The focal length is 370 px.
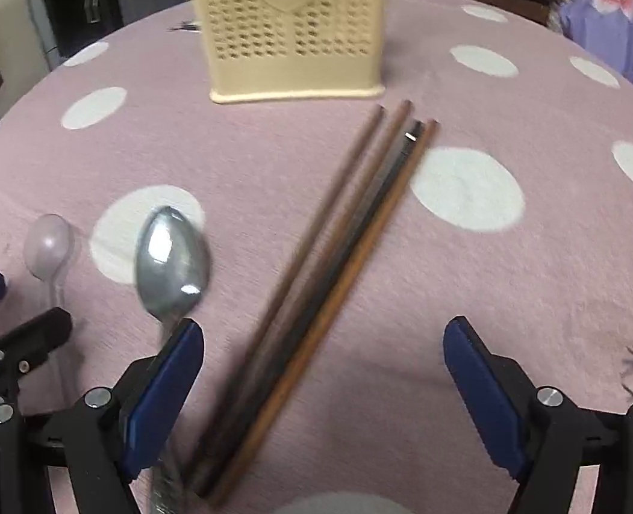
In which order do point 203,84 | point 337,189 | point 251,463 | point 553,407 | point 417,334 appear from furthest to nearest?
point 203,84 > point 337,189 > point 417,334 > point 251,463 > point 553,407

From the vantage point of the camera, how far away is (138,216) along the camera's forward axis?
0.636ft

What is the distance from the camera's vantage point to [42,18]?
0.672 meters

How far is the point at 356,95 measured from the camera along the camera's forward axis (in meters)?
0.254

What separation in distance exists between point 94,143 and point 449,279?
0.265 metres

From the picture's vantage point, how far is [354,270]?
0.163 meters

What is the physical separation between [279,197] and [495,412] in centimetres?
15.5

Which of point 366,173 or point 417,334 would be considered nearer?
point 417,334

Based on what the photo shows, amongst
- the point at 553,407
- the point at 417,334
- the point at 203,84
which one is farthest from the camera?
the point at 203,84

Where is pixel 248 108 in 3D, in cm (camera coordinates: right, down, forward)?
(-5.0, -10.8, 25.3)

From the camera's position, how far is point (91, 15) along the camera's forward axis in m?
0.671

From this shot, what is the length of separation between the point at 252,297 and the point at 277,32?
175 mm

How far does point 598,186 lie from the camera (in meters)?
0.197

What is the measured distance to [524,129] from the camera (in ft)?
0.766

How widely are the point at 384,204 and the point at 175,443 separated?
0.148 metres

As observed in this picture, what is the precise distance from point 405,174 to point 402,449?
0.141 m

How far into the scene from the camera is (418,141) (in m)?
0.214

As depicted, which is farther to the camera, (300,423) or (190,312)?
(190,312)

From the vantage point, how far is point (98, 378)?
5.46 inches

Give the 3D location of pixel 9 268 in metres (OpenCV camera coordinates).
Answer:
(-0.191, 0.013, 0.173)

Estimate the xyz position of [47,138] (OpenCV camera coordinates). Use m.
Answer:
(-0.242, -0.099, 0.254)

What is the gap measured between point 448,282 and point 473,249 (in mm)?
25

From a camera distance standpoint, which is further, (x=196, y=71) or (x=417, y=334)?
(x=196, y=71)
